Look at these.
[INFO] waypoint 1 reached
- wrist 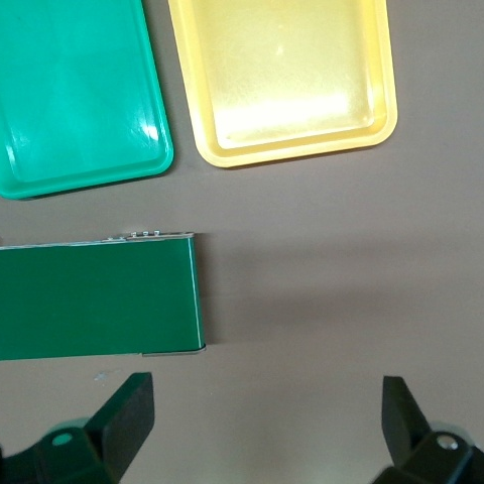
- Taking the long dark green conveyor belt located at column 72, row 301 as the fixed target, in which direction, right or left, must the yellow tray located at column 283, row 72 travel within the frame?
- left
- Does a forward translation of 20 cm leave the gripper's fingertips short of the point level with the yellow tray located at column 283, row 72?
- yes
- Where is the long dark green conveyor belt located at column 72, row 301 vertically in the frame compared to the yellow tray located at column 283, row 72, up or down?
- down
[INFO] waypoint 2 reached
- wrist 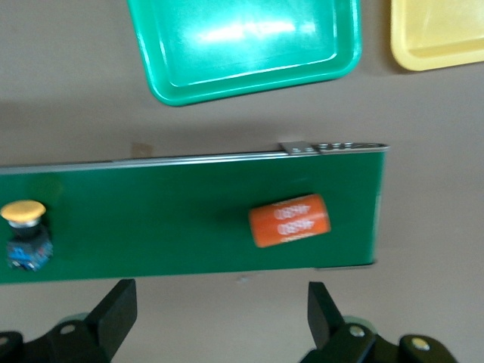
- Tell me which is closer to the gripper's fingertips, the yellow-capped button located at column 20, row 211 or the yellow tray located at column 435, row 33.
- the yellow-capped button
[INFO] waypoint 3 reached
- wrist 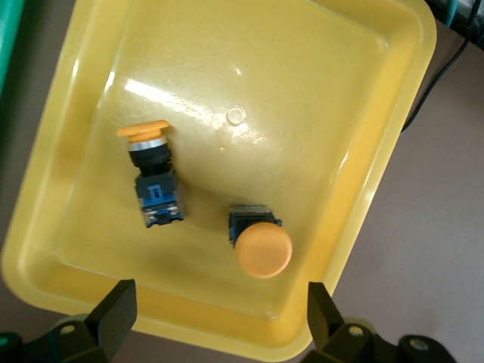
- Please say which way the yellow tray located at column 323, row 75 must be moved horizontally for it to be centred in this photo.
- left
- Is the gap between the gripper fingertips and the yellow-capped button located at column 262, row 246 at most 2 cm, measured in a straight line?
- no
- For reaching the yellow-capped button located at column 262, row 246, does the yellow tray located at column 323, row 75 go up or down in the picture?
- down
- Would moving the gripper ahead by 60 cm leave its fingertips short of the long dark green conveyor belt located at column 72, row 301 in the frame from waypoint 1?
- no
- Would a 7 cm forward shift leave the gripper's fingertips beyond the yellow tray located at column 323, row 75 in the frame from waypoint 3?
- no
